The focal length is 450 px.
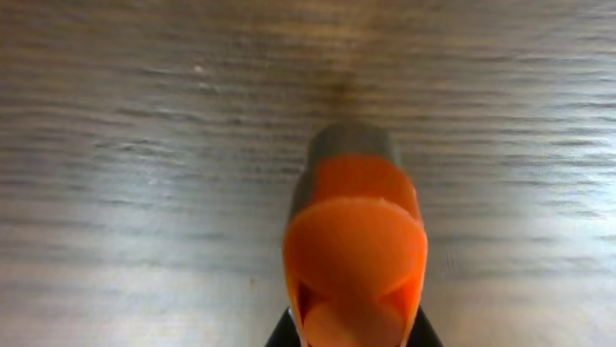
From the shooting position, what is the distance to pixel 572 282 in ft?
0.340

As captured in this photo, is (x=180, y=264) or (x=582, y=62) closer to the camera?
(x=582, y=62)

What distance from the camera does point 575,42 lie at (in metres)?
0.069

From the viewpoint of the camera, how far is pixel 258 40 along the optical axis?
0.240 feet

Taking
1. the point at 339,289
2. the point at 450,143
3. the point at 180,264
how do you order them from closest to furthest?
1. the point at 339,289
2. the point at 450,143
3. the point at 180,264

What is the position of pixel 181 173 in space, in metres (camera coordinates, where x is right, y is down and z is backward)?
(-0.024, 0.000, -0.090)

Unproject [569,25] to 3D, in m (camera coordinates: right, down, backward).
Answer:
(0.042, -0.024, -0.068)

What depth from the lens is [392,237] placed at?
0.188ft

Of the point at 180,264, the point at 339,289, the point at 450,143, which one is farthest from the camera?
the point at 180,264

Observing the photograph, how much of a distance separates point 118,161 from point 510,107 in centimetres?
7.3

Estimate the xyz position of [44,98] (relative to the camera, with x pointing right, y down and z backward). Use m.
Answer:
(-0.045, -0.013, -0.082)

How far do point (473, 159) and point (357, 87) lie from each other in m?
0.027

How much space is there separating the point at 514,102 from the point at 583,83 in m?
0.012

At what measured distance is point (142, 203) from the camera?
0.095 meters

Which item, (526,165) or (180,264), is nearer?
(526,165)

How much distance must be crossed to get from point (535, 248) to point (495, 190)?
21 millimetres

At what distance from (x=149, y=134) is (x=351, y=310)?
49mm

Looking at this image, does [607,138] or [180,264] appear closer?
[607,138]

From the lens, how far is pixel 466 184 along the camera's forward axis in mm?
88

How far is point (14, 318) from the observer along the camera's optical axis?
0.119 meters

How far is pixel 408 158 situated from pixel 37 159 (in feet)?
0.228

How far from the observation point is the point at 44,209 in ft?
0.317

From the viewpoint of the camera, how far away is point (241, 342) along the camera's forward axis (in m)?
0.122
